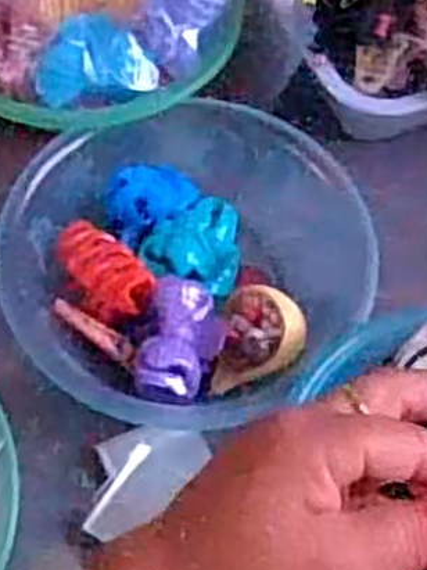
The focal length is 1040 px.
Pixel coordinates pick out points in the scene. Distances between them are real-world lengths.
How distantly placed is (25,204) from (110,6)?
0.505 ft

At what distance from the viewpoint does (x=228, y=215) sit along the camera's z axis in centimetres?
72.7

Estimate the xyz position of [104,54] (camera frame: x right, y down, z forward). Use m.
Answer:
(-0.076, -0.160, 0.721)

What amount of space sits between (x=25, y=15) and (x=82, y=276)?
0.194m

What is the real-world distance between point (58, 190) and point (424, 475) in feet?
1.433

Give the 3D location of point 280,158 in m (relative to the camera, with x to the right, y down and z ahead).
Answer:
(0.047, -0.089, 0.735)

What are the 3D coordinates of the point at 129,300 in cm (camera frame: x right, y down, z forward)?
(-5.4, 1.0, 67.2)

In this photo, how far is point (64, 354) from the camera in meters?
0.665

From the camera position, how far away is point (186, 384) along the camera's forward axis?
659mm

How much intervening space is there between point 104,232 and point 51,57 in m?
0.127

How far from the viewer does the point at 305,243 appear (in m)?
0.733

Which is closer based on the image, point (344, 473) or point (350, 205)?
point (344, 473)

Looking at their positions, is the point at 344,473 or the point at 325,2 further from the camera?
the point at 325,2

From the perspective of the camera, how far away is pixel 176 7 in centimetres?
73.4

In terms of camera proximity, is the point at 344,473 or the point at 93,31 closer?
the point at 344,473

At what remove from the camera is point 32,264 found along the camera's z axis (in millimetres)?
692

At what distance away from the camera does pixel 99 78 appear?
719 mm

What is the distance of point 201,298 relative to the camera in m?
0.701

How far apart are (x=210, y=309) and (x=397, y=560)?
39.3 centimetres

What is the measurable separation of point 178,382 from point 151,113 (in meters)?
0.199

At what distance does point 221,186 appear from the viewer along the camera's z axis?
745mm
